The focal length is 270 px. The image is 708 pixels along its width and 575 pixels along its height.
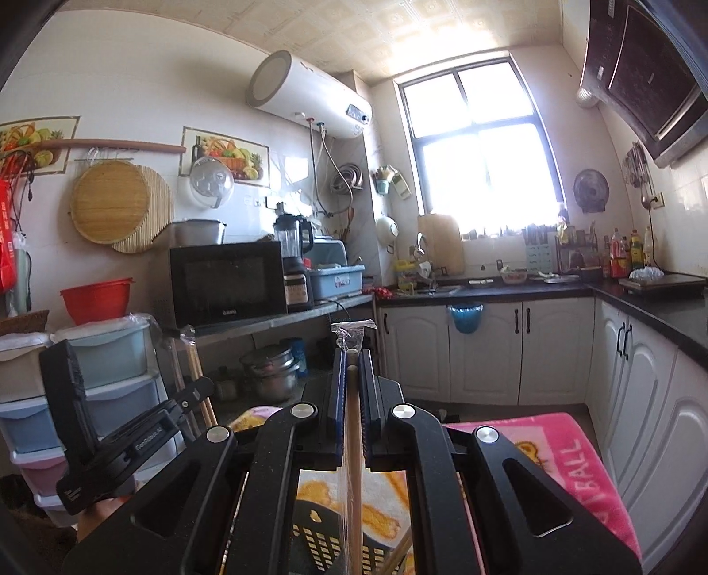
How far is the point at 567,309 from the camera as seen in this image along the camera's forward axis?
100.8 centimetres

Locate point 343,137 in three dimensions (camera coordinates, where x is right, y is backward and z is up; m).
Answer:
(-0.059, -1.811, 1.153)

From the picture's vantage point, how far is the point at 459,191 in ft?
6.152

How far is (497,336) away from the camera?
4.041 ft

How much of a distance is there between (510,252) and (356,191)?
3.870ft

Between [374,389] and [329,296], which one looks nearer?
[374,389]

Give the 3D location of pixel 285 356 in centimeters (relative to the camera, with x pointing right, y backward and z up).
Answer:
(-26.4, -103.9, -26.2)

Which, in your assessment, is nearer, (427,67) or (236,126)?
(236,126)

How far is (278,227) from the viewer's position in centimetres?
117.6

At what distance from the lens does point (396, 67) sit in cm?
178.9

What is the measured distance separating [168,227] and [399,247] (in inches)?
65.44

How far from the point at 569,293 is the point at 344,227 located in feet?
4.936

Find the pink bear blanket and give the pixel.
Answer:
[571,460]

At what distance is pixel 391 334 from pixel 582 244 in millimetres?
1392

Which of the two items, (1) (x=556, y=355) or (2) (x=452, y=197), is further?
(2) (x=452, y=197)

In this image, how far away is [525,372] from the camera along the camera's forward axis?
1158 mm

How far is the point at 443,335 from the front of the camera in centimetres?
140.6

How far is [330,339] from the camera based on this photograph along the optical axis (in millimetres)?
1698
